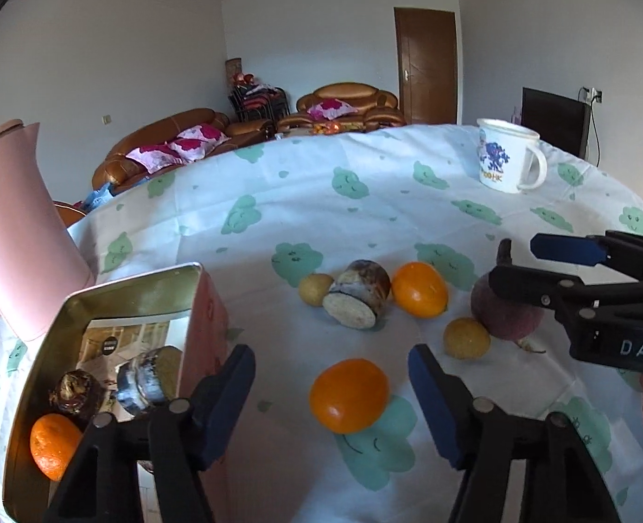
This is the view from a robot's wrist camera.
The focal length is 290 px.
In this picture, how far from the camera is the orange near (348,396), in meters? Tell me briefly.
Looking through the camera, the orange near (348,396) is about 0.116 meters away.

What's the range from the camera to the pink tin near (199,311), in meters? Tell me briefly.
The range from the camera to the pink tin near (199,311) is 0.150 meters.

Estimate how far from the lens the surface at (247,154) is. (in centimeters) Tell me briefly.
The surface at (247,154) has a depth from the camera of 36.5 centimeters.

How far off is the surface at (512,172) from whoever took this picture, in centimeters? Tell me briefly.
From where the picture was taken, the surface at (512,172) is about 31.8 centimeters away.

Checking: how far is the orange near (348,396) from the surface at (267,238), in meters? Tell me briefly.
Measured in 3D, the distance from the orange near (348,396) to the surface at (267,238) is 0.203 meters.

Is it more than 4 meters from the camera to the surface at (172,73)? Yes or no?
no

